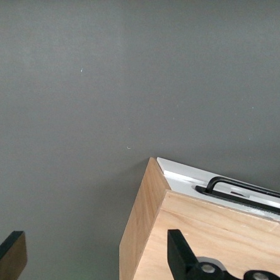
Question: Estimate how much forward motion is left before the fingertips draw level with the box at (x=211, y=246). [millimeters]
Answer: ~229 mm.

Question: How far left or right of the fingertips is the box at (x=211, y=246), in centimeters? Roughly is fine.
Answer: Right by 17 cm.

